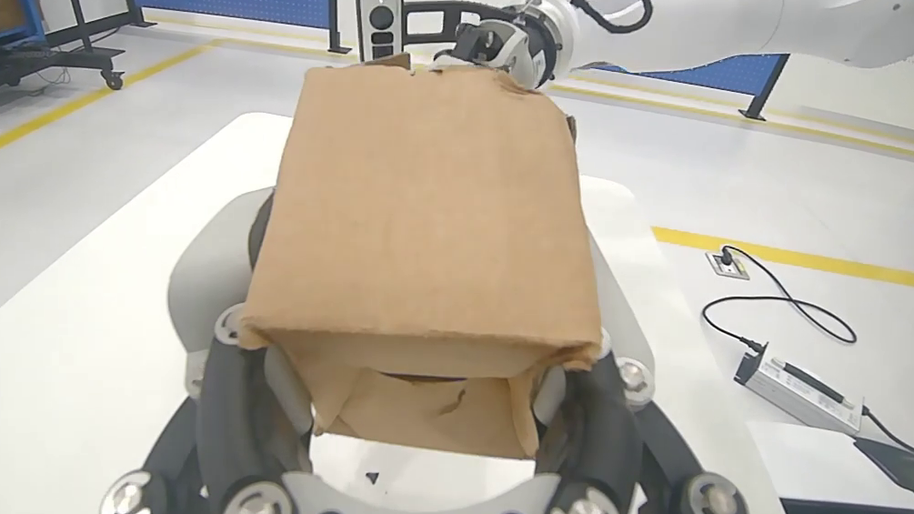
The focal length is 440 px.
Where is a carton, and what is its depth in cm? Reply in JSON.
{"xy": [426, 221], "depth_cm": 9.5}
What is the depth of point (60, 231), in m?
1.272
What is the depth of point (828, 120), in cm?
294.4
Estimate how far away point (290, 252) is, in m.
0.091
